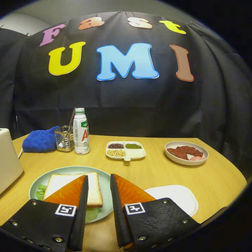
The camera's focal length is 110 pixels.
3D distance between the blue mitt located at (42, 141) and the white bottle located at (81, 132) (mm): 183
farther from lens, the white tray located at (175, 196) or the pale green plate located at (68, 169): pale green plate
measured depth of the spot at (121, 168) (mm): 350
point-to-point distance the pale green plate located at (68, 169)–the white tray located at (175, 196) (mm): 294
more distant: the spot at (15, 102) or the white bottle located at (81, 132): spot at (15, 102)
the blue mitt located at (42, 141) depth value (mm): 376
z offset the spot at (120, 79) from the spot at (82, 137) (mm): 189
deeper object, the spot at (58, 170) vs the spot at (85, 101): spot at (85, 101)
